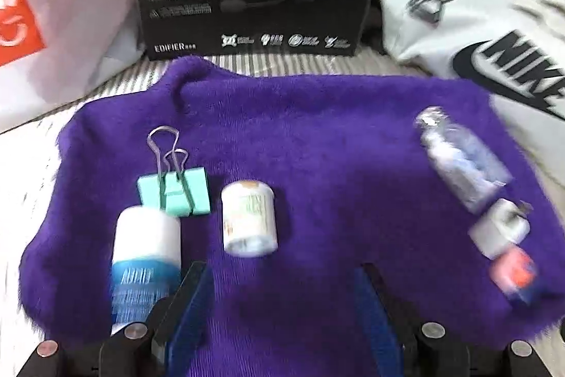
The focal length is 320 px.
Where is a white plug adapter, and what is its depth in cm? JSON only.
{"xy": [499, 228], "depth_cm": 16.7}
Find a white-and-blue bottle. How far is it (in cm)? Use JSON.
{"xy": [145, 259], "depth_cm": 13.4}
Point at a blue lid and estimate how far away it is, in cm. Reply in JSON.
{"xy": [526, 294], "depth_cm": 15.2}
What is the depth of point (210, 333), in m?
0.149
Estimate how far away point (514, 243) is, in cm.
17.0
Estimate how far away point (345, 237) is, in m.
0.186
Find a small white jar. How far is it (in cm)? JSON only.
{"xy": [248, 218], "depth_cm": 15.8}
